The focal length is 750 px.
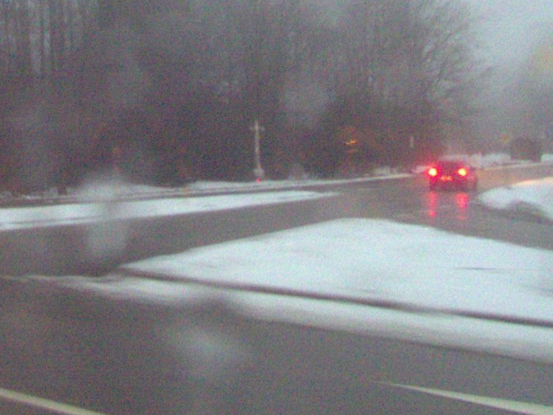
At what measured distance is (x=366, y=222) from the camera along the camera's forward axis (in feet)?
54.0

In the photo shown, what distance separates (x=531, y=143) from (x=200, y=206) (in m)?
19.5

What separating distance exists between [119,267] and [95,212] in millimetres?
9340

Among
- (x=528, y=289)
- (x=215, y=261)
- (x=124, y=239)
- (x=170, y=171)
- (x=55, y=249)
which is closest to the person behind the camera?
(x=528, y=289)

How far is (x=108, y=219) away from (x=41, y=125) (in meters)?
23.9

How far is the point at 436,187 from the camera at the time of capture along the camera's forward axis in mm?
38954

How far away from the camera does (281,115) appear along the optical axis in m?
60.4

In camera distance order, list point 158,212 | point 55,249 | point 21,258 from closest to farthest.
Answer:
point 21,258, point 55,249, point 158,212

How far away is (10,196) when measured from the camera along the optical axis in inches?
1371

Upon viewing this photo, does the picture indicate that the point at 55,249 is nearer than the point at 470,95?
Yes

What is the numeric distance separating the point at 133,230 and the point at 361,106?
43.4m

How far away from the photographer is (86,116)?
135 feet

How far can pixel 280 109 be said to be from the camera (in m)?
60.6

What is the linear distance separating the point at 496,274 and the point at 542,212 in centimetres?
1399

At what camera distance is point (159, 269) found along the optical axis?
9.50m

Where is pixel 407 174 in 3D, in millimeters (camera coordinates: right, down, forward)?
(10484, -2785, 67650)

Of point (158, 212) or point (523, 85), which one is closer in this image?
point (158, 212)

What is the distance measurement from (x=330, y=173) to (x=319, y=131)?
3100 millimetres

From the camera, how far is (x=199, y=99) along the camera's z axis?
4786 centimetres

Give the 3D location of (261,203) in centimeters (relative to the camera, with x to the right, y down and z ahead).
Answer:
(-57, -11, 2718)

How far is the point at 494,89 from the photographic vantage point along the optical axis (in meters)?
38.0

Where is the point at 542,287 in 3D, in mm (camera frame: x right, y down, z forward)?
(2580, 763, 8591)

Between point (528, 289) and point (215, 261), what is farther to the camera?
point (215, 261)
